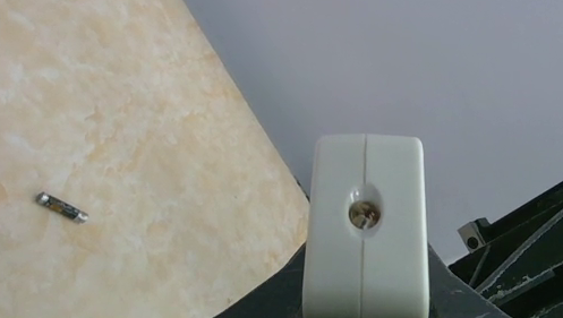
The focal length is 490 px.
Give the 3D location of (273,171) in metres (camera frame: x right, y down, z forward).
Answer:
(-0.010, 0.020, 0.783)

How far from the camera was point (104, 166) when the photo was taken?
52.9 cm

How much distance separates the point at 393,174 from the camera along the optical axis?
3.27 inches

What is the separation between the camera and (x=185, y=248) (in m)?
0.566

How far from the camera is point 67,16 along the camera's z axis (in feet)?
1.899

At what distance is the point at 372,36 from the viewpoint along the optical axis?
0.762 m

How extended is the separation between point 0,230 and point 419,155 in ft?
1.368

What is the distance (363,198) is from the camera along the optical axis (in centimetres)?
8.3

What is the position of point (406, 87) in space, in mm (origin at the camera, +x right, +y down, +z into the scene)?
(200, -115, 771)

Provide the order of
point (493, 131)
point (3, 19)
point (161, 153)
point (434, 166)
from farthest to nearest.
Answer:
point (434, 166) → point (493, 131) → point (161, 153) → point (3, 19)

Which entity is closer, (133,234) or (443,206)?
(133,234)

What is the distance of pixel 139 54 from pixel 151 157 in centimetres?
14.6

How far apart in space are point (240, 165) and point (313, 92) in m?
0.199

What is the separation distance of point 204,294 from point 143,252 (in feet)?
0.283

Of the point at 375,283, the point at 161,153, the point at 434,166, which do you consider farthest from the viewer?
the point at 434,166

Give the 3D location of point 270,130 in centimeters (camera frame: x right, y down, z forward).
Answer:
(-1.6, -4.9, 88.2)

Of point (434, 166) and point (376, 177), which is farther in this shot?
point (434, 166)

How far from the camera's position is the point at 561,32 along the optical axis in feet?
2.153

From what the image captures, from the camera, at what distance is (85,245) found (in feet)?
1.544

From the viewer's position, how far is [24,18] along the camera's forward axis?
0.532 meters

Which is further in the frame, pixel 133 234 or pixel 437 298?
pixel 133 234

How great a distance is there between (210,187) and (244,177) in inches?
3.21

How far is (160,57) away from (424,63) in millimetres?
384
